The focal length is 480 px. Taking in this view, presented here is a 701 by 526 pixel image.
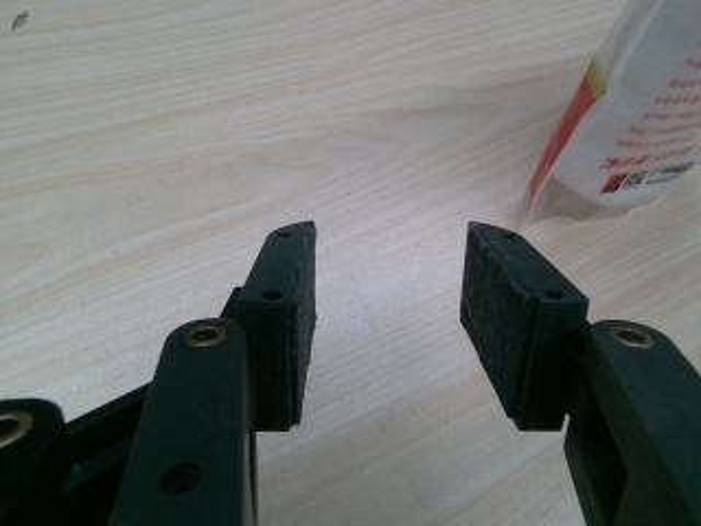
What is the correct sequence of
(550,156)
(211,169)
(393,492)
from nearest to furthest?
(393,492) < (550,156) < (211,169)

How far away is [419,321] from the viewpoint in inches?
6.19

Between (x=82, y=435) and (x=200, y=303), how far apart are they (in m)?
0.092

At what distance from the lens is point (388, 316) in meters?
0.157

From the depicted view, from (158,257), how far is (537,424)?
5.10 inches

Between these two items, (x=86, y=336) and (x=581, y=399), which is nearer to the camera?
(x=581, y=399)

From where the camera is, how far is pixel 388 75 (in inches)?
9.14

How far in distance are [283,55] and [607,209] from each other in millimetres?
164

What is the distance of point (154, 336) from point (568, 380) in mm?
118

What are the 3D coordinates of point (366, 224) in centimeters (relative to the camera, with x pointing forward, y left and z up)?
(17.9, -0.6, 1.4)

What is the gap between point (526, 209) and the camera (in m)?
0.183

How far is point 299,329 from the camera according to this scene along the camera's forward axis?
8.4 centimetres

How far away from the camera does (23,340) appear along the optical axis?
14.2 centimetres

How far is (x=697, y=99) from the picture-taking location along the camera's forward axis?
13.5 cm

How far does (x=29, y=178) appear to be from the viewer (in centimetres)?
17.6

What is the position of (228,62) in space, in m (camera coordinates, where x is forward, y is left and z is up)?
(0.226, 0.058, 0.095)

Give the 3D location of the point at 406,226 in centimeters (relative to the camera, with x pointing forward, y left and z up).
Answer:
(18.0, -2.1, 1.4)

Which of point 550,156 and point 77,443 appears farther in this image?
point 550,156

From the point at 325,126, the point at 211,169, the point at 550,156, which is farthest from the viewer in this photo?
the point at 325,126

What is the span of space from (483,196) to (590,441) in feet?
0.445

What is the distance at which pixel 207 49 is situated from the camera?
9.10 inches

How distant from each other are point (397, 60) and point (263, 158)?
3.84 inches

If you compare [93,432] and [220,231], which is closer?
[93,432]
